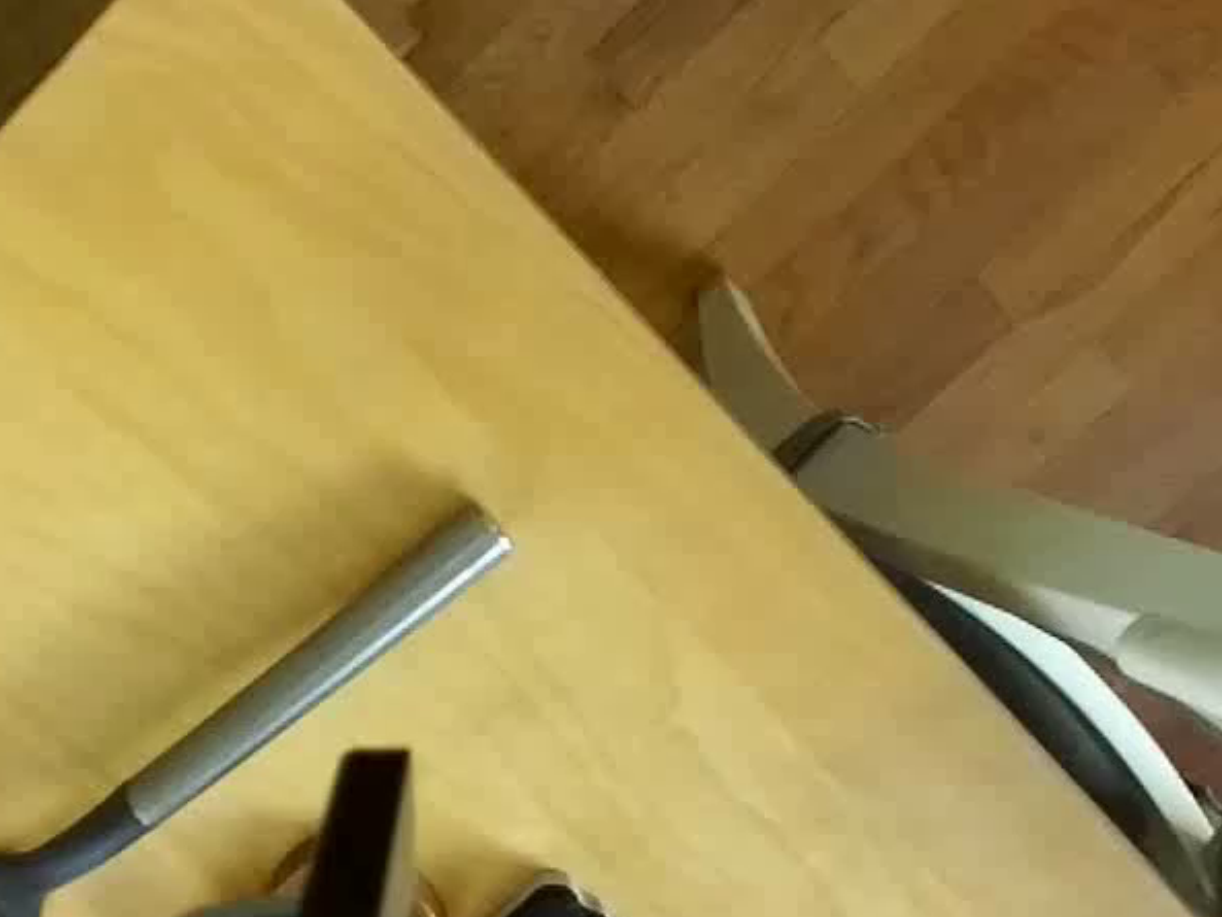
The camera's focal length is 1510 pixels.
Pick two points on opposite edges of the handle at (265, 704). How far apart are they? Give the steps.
Real size ≈ 21.3 cm
Edges: (37, 884), (495, 524)
Size in pixels = √((495 − 37)² + (884 − 524)²) = 583 px
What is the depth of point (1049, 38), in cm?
114.5
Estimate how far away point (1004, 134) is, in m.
1.17
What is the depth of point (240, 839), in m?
0.56
